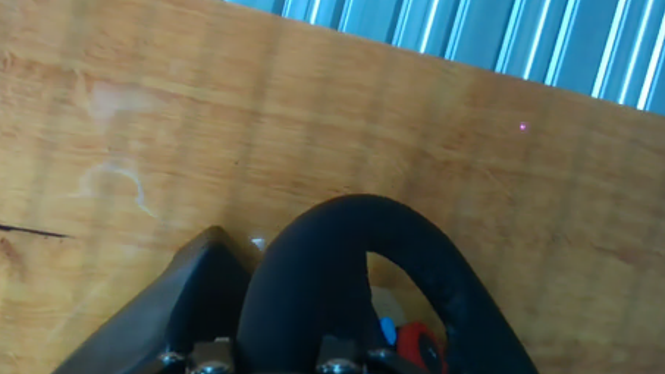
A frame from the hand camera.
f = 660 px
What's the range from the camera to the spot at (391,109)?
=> The depth is 0.450 m.
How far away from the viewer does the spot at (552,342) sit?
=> Roughly 0.515 m.
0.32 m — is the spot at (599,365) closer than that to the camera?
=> no
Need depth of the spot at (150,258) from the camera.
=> Looks like 0.422 m.
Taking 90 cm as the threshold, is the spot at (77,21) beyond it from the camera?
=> no
